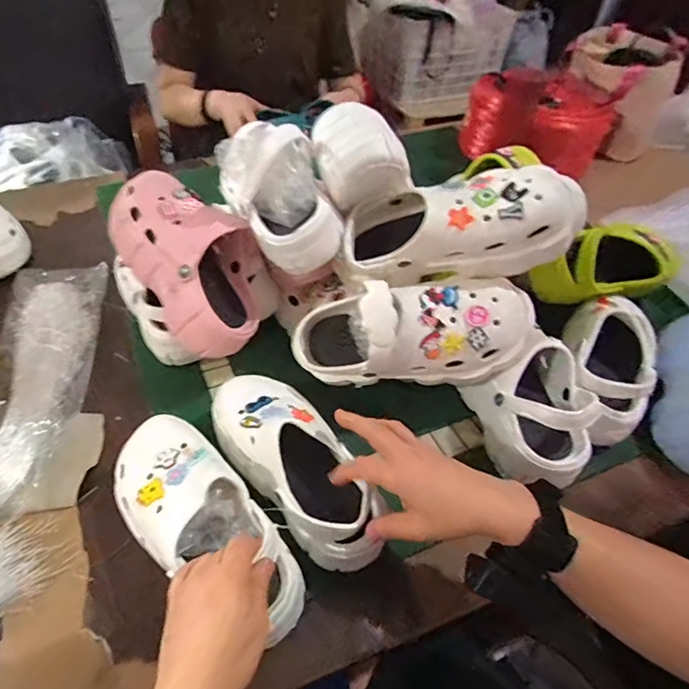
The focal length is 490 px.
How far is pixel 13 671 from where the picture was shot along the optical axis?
1.379 ft

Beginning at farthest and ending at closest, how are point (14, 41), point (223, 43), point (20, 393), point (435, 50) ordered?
point (435, 50), point (14, 41), point (223, 43), point (20, 393)

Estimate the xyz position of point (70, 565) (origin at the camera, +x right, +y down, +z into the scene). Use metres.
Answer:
(-0.286, 0.230, 0.483)

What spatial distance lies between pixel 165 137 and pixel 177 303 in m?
0.872

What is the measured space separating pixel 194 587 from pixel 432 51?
251.9 centimetres

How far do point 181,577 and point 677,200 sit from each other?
40.55 inches

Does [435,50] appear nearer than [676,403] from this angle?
No

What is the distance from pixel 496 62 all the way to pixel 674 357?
7.273 ft

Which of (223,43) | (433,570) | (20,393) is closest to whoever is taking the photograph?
(433,570)

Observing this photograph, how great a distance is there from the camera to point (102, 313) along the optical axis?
27.74 inches

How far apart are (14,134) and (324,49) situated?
832 mm

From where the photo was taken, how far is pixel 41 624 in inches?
17.49

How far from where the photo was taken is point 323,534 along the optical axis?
0.458m

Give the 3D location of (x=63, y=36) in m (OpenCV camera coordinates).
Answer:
(-0.745, -0.814, 1.227)

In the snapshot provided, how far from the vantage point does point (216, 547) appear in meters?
0.452

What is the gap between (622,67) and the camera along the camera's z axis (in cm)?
98.9

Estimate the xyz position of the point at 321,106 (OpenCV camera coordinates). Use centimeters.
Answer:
(-5.2, -50.5, 103.5)

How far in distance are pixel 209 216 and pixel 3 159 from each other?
97.4 centimetres

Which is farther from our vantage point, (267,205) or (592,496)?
(592,496)

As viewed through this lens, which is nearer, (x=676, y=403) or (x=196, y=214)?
(x=196, y=214)

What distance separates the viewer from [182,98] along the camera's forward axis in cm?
109.9

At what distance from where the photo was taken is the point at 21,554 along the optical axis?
0.473 metres

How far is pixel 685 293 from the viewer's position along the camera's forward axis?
2.792 ft
